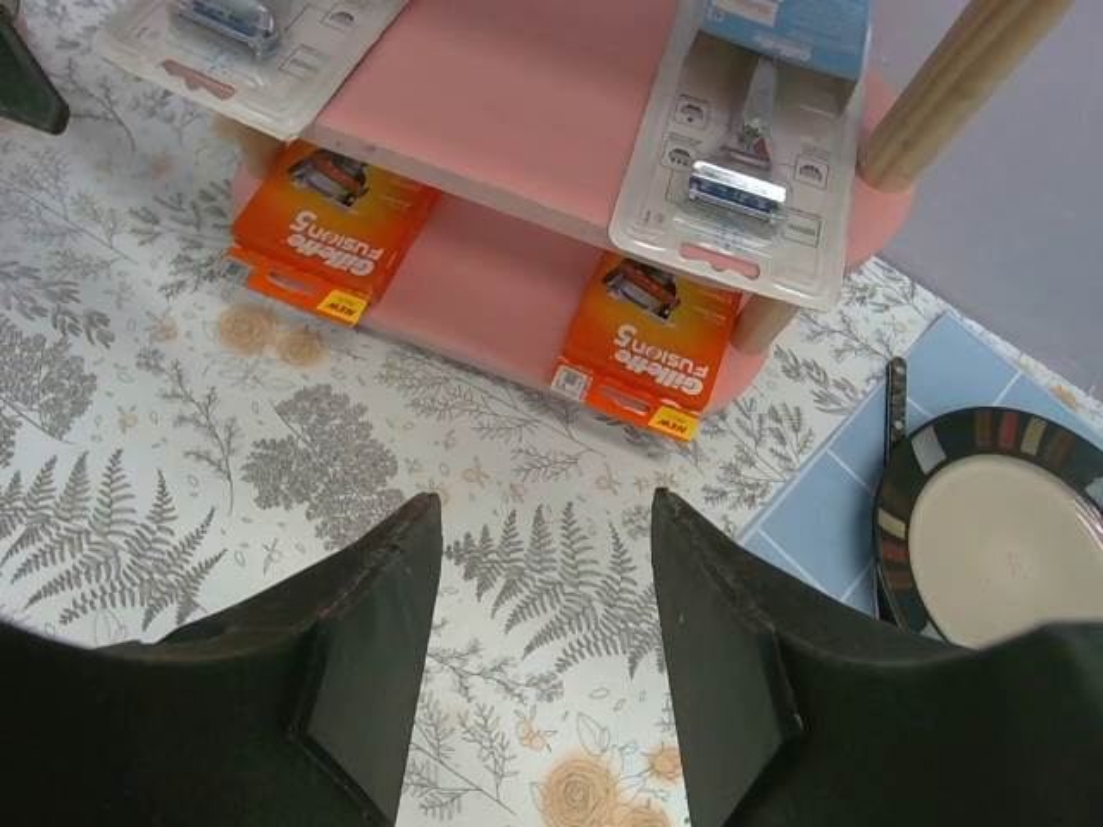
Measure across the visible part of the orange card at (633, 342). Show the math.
Real size: about 10.1 cm
Edge pixels: (571, 323), (721, 370)
Apparent size = sqrt((721 - 571)^2 + (370 - 323)^2) = 157 px
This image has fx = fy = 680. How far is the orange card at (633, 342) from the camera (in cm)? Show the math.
Distance = focal length * real size / apparent size = 680 * 10.1 / 157 = 43.7 cm
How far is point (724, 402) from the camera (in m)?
0.455
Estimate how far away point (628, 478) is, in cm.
45.9
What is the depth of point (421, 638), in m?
0.124
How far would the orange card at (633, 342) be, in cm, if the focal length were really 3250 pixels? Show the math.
Distance = focal length * real size / apparent size = 3250 * 10.1 / 157 = 209.1 cm
